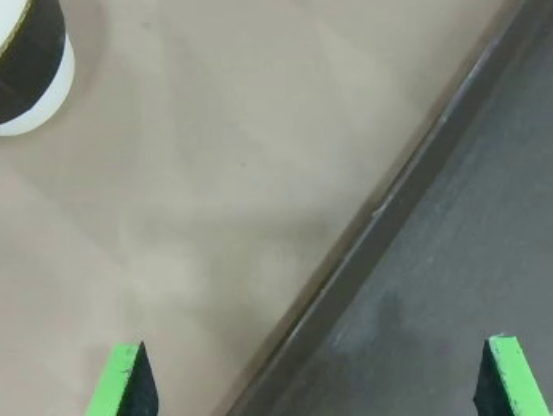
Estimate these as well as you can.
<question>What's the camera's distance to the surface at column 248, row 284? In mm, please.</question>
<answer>Approx. 247 mm</answer>
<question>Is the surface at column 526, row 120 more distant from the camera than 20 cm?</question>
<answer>Yes</answer>
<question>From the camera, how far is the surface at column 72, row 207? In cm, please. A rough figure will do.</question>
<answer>Approx. 24 cm</answer>
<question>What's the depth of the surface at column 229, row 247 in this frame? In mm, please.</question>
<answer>Approx. 248 mm</answer>
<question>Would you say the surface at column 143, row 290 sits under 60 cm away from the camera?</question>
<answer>Yes</answer>
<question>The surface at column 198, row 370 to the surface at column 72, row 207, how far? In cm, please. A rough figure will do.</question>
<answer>Approx. 9 cm</answer>
